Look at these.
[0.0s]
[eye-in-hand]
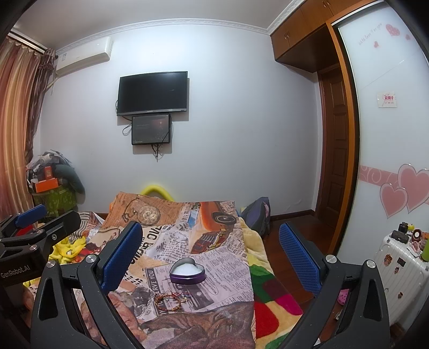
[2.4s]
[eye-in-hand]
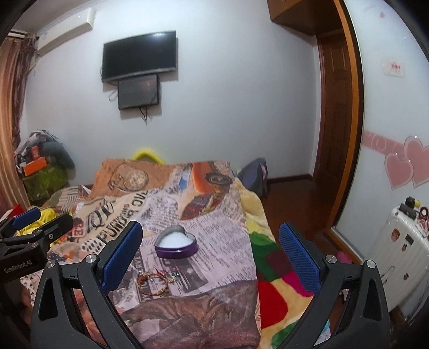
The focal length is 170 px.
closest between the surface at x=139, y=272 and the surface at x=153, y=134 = the surface at x=139, y=272
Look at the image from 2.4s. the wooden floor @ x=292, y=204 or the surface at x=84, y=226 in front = the surface at x=84, y=226
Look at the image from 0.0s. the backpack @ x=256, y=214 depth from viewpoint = 159 cm
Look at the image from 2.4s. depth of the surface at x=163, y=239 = 39 cm
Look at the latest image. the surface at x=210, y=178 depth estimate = 86 cm
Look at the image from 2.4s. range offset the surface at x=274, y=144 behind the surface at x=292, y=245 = 166 cm
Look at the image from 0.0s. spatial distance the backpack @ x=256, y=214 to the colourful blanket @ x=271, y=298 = 132 cm
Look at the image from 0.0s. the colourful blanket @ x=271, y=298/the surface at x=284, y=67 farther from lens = the surface at x=284, y=67
